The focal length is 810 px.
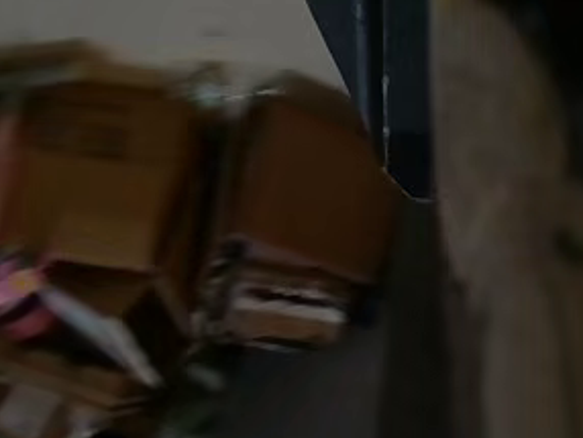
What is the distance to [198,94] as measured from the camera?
1.25 m

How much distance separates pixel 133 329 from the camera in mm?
1199

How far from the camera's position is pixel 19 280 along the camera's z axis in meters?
1.14

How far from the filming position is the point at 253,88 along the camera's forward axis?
1.27 m
